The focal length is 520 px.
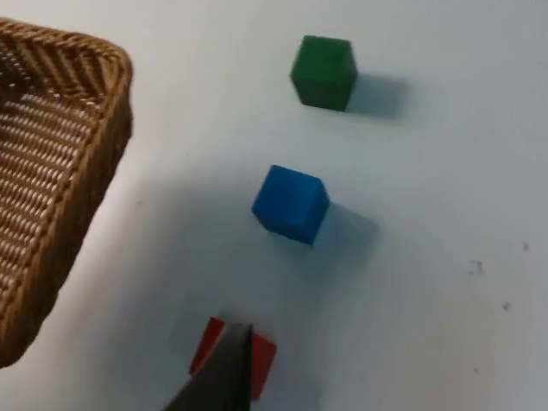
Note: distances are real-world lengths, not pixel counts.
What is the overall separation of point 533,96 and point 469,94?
0.187ft

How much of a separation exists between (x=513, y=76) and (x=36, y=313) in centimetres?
47.9

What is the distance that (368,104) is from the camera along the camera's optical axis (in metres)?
0.552

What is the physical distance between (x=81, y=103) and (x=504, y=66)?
1.351 feet

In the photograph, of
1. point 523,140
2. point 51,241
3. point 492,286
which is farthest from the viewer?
point 523,140

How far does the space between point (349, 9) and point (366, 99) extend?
0.412 ft

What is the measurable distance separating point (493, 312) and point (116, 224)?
382 mm

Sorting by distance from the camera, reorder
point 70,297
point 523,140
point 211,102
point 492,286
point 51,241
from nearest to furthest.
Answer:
point 51,241 → point 492,286 → point 523,140 → point 70,297 → point 211,102

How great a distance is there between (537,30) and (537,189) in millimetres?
178

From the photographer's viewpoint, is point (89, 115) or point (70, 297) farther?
point (70, 297)

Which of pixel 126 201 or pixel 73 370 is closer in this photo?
pixel 73 370

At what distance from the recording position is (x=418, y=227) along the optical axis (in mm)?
483

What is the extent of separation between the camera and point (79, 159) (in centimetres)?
39.6

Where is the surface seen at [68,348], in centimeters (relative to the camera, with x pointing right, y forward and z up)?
(-20.5, 52.6, -14.3)

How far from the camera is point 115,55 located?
1.387 feet

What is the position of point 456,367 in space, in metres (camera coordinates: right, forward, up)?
(0.148, 0.427, -0.131)

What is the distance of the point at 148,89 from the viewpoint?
2.099 feet

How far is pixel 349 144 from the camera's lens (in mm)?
538

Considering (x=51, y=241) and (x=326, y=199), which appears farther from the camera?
(x=326, y=199)

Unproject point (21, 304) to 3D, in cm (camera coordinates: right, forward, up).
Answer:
(-17.7, 37.0, -6.9)

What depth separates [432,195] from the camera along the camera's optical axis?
492 mm

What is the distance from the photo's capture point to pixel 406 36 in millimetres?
575

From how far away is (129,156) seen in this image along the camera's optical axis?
605 millimetres
